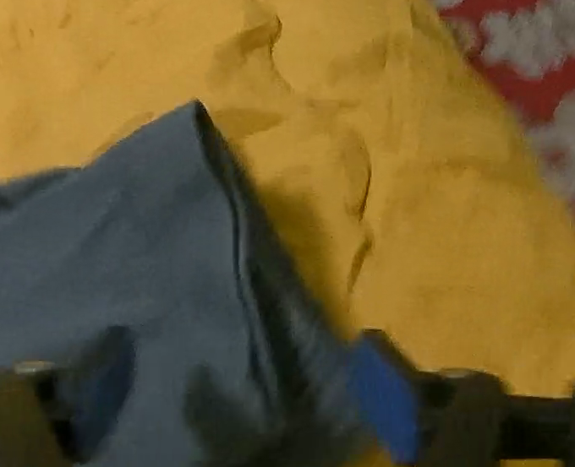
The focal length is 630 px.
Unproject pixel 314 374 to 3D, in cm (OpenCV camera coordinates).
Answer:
(0.8, 4.0, 17.6)

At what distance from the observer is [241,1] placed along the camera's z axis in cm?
34.7

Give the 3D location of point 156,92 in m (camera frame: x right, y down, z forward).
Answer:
(-0.066, -0.071, 0.311)

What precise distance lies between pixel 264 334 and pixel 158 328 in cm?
3.3

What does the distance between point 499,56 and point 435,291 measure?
918mm

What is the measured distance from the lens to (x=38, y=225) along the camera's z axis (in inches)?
8.64

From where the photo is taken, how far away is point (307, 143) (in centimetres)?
28.4

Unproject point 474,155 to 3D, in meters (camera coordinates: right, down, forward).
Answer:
(0.093, -0.038, 0.304)

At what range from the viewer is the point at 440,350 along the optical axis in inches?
8.97

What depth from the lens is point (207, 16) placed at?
0.342m

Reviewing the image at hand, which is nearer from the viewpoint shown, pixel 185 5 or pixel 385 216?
pixel 385 216

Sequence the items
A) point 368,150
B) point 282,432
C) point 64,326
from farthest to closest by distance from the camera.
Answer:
1. point 368,150
2. point 64,326
3. point 282,432

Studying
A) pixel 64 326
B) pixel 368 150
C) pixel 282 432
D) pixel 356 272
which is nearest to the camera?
pixel 282 432

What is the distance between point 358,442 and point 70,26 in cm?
31.5

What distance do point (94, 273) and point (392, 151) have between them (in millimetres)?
151

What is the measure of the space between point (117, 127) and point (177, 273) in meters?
0.137

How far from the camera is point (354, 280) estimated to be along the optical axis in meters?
0.245

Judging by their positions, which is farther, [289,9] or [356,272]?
[289,9]

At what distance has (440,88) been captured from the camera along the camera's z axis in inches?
13.14

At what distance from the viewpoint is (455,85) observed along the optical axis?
34.1 centimetres

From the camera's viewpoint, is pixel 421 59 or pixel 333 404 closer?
pixel 333 404

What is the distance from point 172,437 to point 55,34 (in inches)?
11.66

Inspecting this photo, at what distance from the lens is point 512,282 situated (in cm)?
25.7
